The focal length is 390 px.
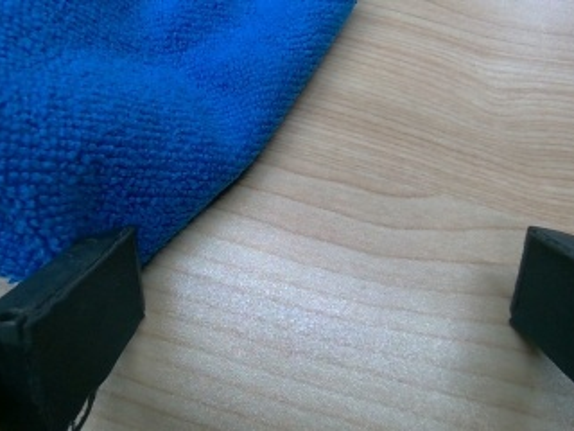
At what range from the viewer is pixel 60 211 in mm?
75

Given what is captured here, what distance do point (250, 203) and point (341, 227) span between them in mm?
27

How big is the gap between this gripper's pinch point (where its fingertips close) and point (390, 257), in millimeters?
20

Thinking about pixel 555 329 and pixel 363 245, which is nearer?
pixel 555 329

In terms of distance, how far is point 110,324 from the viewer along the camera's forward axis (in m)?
0.07

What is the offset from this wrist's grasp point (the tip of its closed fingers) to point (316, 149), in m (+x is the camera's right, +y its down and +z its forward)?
(-0.001, -0.028, 0.006)

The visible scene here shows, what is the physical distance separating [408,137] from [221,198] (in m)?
0.06

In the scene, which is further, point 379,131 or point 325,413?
point 379,131

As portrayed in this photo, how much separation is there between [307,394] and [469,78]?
113 millimetres

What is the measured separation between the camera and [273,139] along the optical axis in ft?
0.40

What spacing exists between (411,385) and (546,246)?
1.66 inches

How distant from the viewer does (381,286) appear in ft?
0.33

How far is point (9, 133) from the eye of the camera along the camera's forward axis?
0.07m

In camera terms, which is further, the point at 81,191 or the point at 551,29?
the point at 551,29

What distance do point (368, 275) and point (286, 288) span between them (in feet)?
0.07

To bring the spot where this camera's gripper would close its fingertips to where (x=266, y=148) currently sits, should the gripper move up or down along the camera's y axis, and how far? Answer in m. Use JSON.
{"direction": "up", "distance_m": 0.029}

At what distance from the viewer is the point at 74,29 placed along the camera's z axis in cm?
8.9

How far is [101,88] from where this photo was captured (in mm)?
81

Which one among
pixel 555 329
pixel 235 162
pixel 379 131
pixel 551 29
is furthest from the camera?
pixel 551 29

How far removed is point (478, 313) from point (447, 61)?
88 mm

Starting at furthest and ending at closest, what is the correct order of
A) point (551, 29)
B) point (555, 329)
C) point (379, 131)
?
1. point (551, 29)
2. point (379, 131)
3. point (555, 329)

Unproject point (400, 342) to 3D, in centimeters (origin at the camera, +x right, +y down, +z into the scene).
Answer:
(2.8, 3.1, 9.4)

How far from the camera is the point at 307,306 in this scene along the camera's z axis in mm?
97

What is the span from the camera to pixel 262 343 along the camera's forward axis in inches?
3.68

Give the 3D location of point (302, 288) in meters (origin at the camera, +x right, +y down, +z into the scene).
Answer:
(0.004, 0.019, 0.099)

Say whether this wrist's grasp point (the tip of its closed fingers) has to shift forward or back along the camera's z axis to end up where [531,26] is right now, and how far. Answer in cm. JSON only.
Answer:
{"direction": "forward", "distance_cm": 3.1}

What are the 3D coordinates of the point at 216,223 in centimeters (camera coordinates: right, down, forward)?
(-2.0, 0.2, 10.8)
